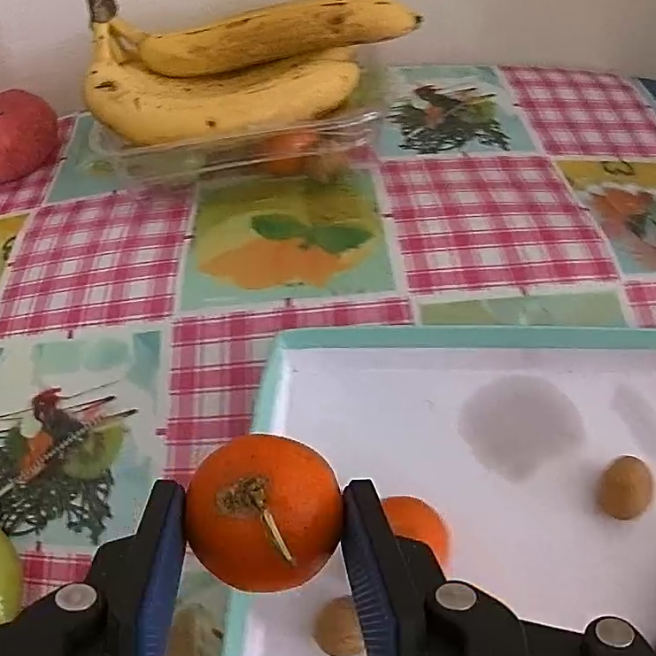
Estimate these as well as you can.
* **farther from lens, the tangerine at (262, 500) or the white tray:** the white tray
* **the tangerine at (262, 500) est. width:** 0.033 m
